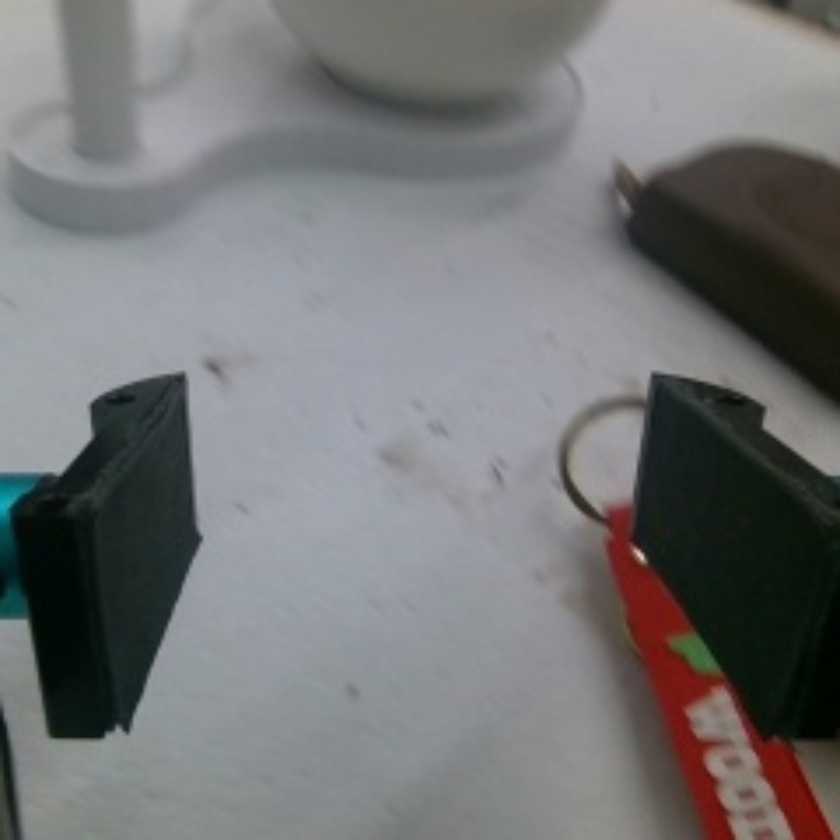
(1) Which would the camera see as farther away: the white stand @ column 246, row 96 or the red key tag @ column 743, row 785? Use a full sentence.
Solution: Of the white stand @ column 246, row 96 and the red key tag @ column 743, row 785, the one with the larger depth is the white stand.
